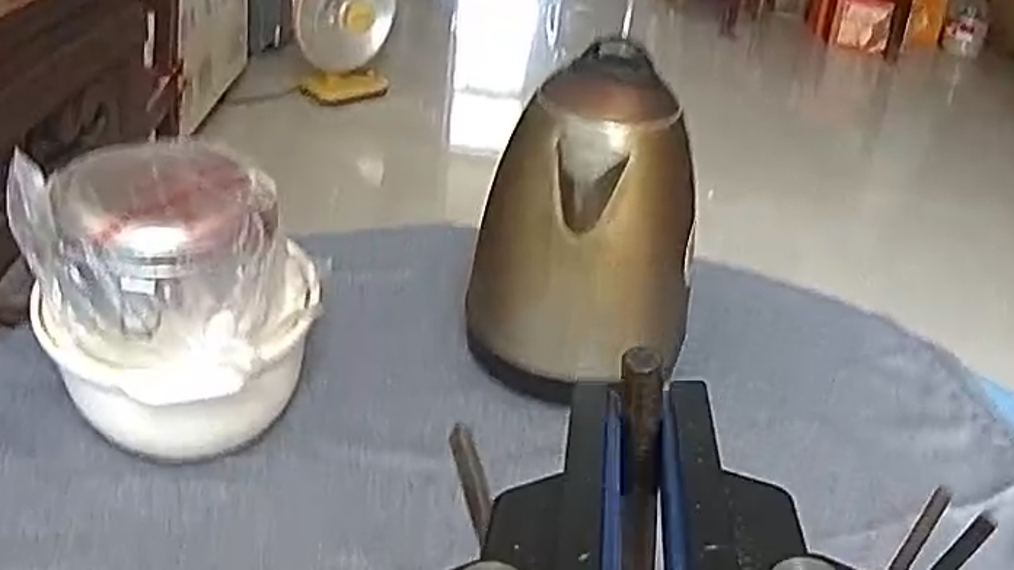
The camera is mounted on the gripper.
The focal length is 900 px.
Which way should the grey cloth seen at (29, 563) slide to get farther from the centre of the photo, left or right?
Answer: left
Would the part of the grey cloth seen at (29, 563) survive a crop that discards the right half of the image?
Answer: yes
